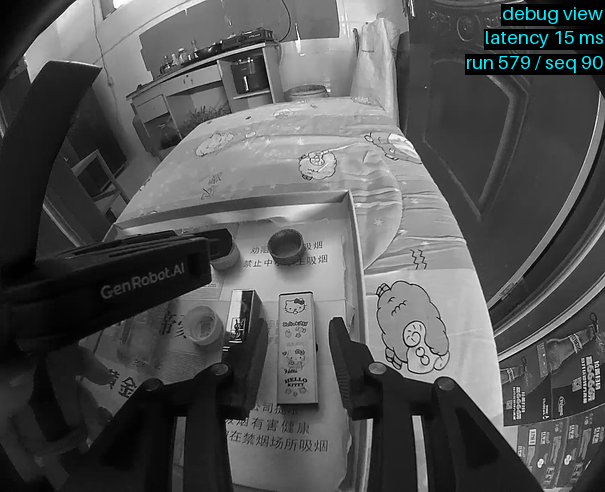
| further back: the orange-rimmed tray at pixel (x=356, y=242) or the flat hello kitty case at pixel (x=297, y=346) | the orange-rimmed tray |
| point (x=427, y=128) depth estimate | 0.679 m |
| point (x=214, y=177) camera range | 0.304 m |
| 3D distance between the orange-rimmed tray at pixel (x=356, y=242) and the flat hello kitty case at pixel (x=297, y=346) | 0.082 m |
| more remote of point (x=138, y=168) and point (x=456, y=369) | point (x=138, y=168) |
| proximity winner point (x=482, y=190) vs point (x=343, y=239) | point (x=343, y=239) |
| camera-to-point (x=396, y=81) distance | 0.935 m |
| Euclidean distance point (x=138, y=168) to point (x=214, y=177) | 2.306 m |
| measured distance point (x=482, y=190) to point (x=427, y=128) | 0.398 m |
